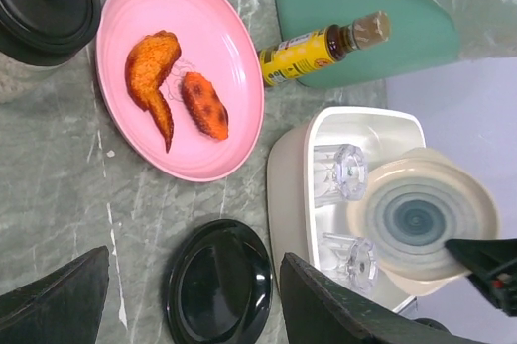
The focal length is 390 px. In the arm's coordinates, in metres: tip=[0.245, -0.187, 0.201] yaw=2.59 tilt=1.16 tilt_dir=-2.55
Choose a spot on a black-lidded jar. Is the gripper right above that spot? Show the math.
Black-lidded jar: at (6, 36)
Going straight down, the gripper lands at: (25, 251)
Offset right in the picture ~ -0.051 m
Offset up in the picture ~ 0.104 m
Picture right, in the arm's axes = (cos(yaw), sin(yaw)) = (cos(2.59), sin(2.59)) = (-0.852, 0.524)
Picture up, in the arm's axes = (-sin(yaw), cos(yaw)) = (-0.524, -0.852)
Move = offset right * picture right + offset up * picture up = -0.051 * (-0.852, 0.524) + 0.104 * (-0.524, -0.852) = (-0.011, -0.115) m
New position = tip + move = (0.245, -0.187) + (-0.011, -0.115) = (0.234, -0.302) m
Distance to move = sqrt((-0.011)**2 + (-0.115)**2) = 0.116 m
Lined up (within 0.02 m)? 0.116 >= 0.02, so no
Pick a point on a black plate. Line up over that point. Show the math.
Black plate: at (217, 297)
Going straight down, the gripper lands at: (25, 251)
Offset right in the picture ~ 0.191 m
Offset up in the picture ~ -0.046 m
Picture right, in the arm's axes = (cos(yaw), sin(yaw)) = (cos(2.59), sin(2.59)) = (-0.852, 0.524)
Picture up, in the arm's axes = (-sin(yaw), cos(yaw)) = (-0.524, -0.852)
Move = offset right * picture right + offset up * picture up = 0.191 * (-0.852, 0.524) + (-0.046) * (-0.524, -0.852) = (-0.139, 0.139) m
New position = tip + move = (0.245, -0.187) + (-0.139, 0.139) = (0.106, -0.048) m
Distance to move = sqrt((-0.139)**2 + 0.139**2) = 0.197 m
Lined up before the move (within 0.02 m)? 0.197 >= 0.02, so no
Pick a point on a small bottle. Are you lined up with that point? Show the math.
Small bottle: at (300, 56)
Going straight down, the gripper lands at: (25, 251)
Offset right in the picture ~ 0.236 m
Offset up in the picture ~ 0.208 m
Picture right, in the arm's axes = (cos(yaw), sin(yaw)) = (cos(2.59), sin(2.59)) = (-0.852, 0.524)
Picture up, in the arm's axes = (-sin(yaw), cos(yaw)) = (-0.524, -0.852)
Move = offset right * picture right + offset up * picture up = 0.236 * (-0.852, 0.524) + 0.208 * (-0.524, -0.852) = (-0.310, -0.054) m
New position = tip + move = (0.245, -0.187) + (-0.310, -0.054) = (-0.065, -0.241) m
Distance to move = sqrt((-0.310)**2 + (-0.054)**2) = 0.315 m
Lined up (within 0.02 m)? 0.315 >= 0.02, so no
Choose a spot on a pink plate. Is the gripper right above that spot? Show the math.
Pink plate: at (149, 1)
Going straight down, the gripper lands at: (25, 251)
Offset right in the picture ~ 0.085 m
Offset up in the picture ~ 0.228 m
Picture right, in the arm's axes = (cos(yaw), sin(yaw)) = (cos(2.59), sin(2.59)) = (-0.852, 0.524)
Picture up, in the arm's axes = (-sin(yaw), cos(yaw)) = (-0.524, -0.852)
Move = offset right * picture right + offset up * picture up = 0.085 * (-0.852, 0.524) + 0.228 * (-0.524, -0.852) = (-0.192, -0.150) m
New position = tip + move = (0.245, -0.187) + (-0.192, -0.150) = (0.053, -0.337) m
Distance to move = sqrt((-0.192)**2 + (-0.150)**2) = 0.244 m
Lined up (within 0.02 m)? 0.244 >= 0.02, so no
